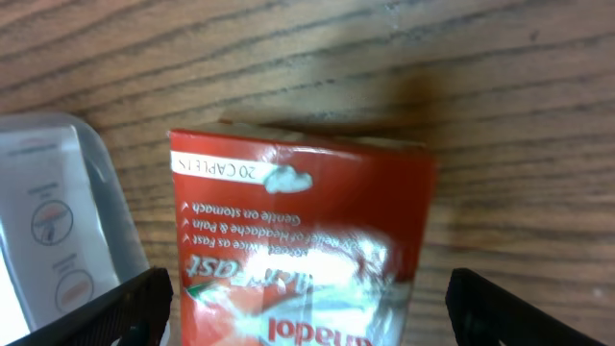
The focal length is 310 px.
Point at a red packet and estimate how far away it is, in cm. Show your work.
Location: (302, 206)
Edges: (178, 234), (422, 234)
Span in pixels = 422 - 178 = 244 px
True span ≈ 6.7 cm
Distance from the camera = focal length · true span / span in pixels = 310 · 6.7 / 244 = 8.5 cm
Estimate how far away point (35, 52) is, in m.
0.116
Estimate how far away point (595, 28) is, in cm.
8.3
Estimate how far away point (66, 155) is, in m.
0.106
